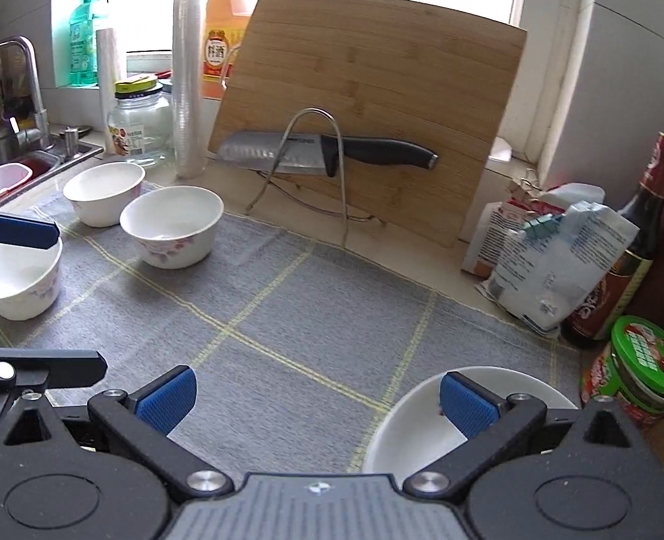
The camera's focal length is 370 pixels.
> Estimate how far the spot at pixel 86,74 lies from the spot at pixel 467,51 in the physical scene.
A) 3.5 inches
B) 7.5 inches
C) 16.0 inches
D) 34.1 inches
D)
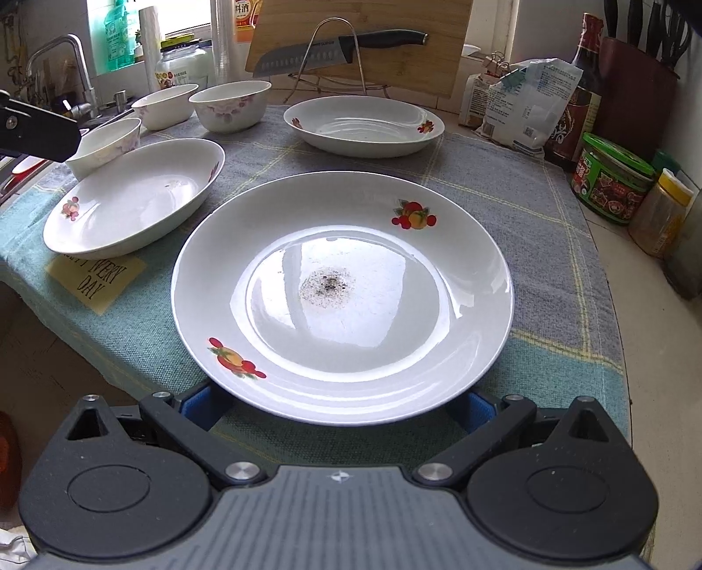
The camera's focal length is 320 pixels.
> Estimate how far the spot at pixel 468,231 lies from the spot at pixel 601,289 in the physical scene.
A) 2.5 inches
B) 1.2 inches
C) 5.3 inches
C)
